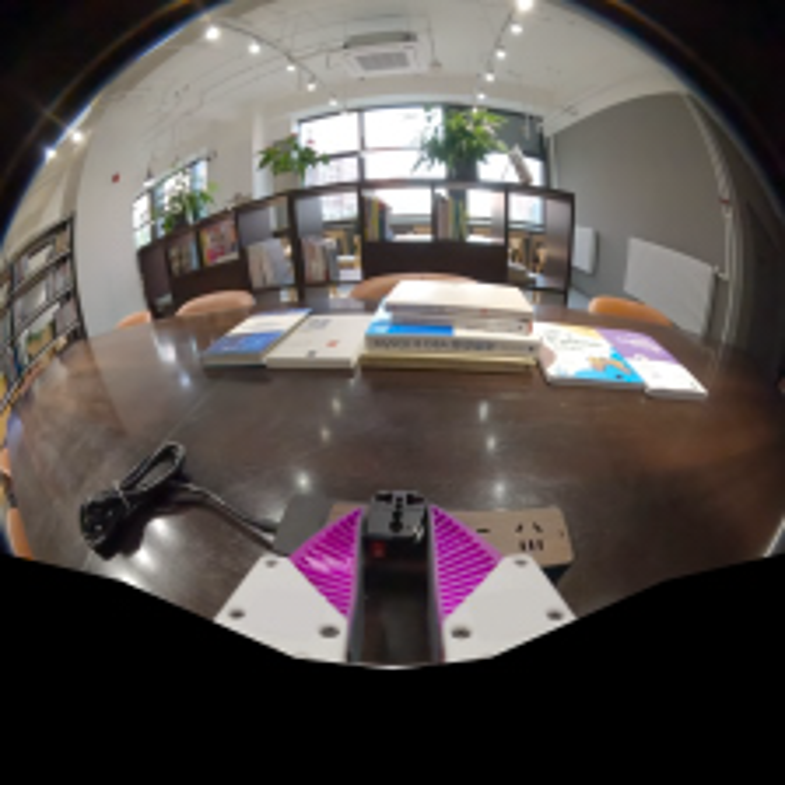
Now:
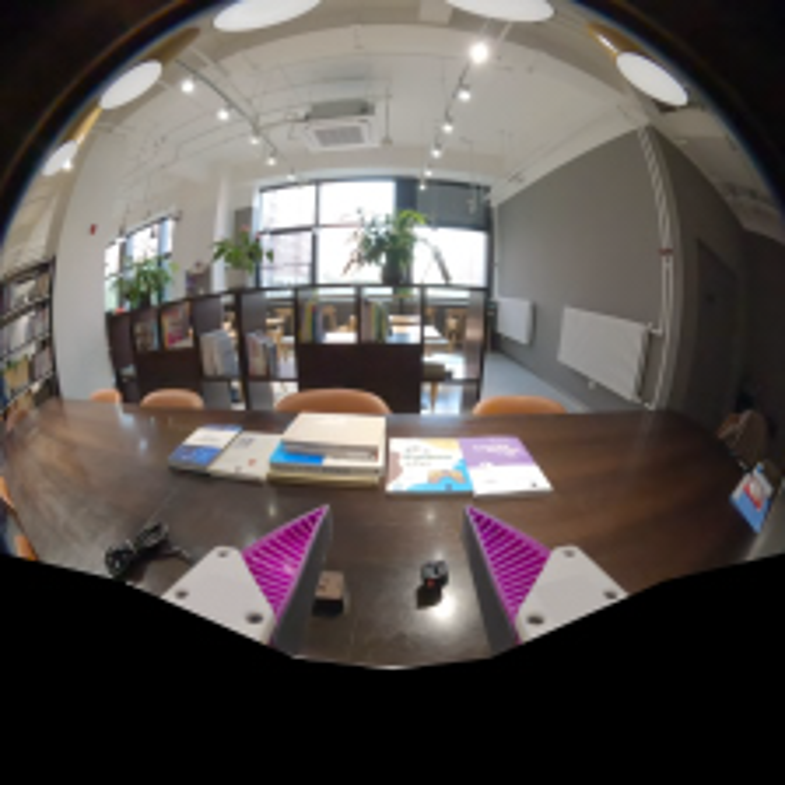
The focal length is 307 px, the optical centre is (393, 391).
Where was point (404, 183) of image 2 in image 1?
[452, 110]
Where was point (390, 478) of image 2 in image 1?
[545, 361]
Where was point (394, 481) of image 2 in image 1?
[552, 365]
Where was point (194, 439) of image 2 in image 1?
[242, 328]
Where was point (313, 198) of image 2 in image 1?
[356, 125]
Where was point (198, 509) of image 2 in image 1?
[244, 416]
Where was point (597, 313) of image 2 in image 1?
[663, 248]
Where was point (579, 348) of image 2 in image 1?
[647, 281]
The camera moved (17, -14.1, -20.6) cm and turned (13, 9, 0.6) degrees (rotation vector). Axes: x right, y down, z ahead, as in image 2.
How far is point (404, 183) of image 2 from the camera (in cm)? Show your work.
In image 1: (452, 110)
Lens distortion: too large to triangulate
Depth ≈ 506.8 cm
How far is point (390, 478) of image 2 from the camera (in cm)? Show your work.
In image 1: (545, 361)
Lens distortion: too large to triangulate
Depth ≈ 67.1 cm
